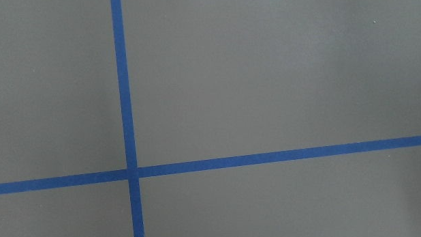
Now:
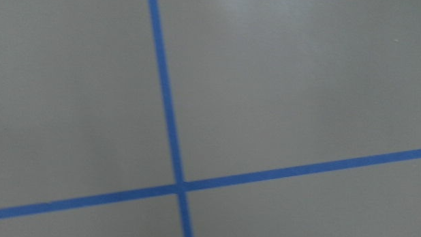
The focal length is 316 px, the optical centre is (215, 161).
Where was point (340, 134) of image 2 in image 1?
[310, 121]
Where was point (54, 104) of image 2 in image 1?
[0, 79]
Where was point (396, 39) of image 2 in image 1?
[375, 21]
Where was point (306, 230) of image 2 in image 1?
[269, 223]
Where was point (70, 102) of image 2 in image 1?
[17, 77]
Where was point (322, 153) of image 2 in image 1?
[289, 140]
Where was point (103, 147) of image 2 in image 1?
[51, 127]
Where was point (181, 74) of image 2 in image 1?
[138, 51]
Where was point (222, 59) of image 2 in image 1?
[183, 36]
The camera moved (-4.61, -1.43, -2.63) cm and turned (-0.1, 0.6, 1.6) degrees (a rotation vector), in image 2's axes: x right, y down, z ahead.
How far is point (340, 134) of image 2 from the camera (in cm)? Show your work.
In image 1: (310, 121)
Lens distortion: small
With the camera's turn undone = (310, 121) rotated by (0.1, -0.6, -1.6) degrees = (305, 118)
Shift in x = 305 - 340 = -35 px
Pixels from centre = 305 - 215 = 90 px
Depth = (focal length * move right - pixels from centre * move ahead) / shift = (316 * (-4.61) - 90 * (-2.63)) / (-35) = (-1456.76 - (-236.7)) / (-35) = -1220.06 / (-35) = 34.9 cm
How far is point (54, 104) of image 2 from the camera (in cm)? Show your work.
In image 1: (0, 79)
Lens distortion: small
With the camera's turn undone = (0, 79) rotated by (0.1, -0.6, -1.6) degrees = (-7, 84)
Shift in x = -7 - 54 = -61 px
Pixels from centre = -7 - 215 = -222 px
Depth = (focal length * move right - pixels from centre * move ahead) / shift = (316 * (-4.61) - (-222) * (-2.63)) / (-61) = (-1456.76 - 583.86) / (-61) = -2040.62 / (-61) = 33.5 cm
